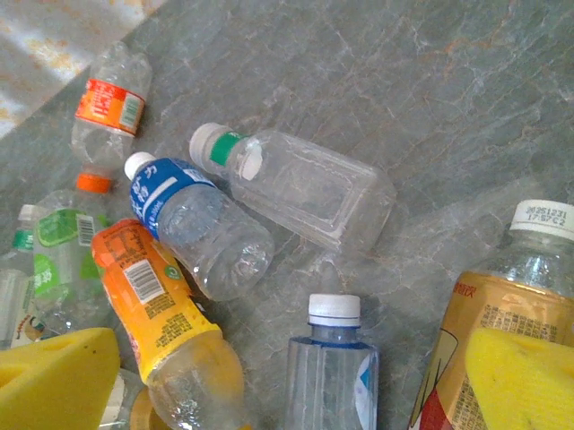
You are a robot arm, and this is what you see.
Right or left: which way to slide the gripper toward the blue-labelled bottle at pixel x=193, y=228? left
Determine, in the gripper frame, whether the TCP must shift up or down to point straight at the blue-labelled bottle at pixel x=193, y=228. down
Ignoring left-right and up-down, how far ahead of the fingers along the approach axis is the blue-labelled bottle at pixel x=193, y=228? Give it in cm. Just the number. 14.4
